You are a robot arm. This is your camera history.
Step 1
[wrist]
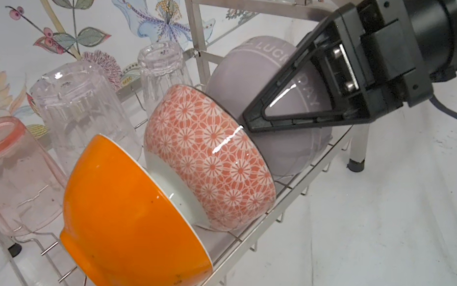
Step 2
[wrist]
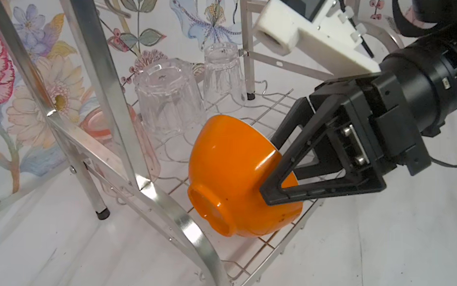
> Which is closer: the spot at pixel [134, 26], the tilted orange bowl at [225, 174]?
The tilted orange bowl at [225, 174]
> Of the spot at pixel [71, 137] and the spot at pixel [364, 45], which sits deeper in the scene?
The spot at pixel [71, 137]
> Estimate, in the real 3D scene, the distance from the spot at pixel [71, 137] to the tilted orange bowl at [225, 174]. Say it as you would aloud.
One hundred forty-six millimetres
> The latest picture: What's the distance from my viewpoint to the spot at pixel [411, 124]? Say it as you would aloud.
Two hundred sixteen millimetres
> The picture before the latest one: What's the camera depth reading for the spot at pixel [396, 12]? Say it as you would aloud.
One hundred ninety-four millimetres
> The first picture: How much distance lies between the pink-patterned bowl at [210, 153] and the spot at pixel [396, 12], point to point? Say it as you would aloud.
One hundred twenty-seven millimetres
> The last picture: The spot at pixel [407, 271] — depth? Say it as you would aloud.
Three hundred twenty-five millimetres
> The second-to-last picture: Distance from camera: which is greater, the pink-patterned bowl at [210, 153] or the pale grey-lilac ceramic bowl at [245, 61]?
The pale grey-lilac ceramic bowl
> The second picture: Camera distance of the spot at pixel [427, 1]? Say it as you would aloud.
Two hundred forty-two millimetres
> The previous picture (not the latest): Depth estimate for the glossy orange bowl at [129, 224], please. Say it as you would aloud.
One hundred eighty-three millimetres
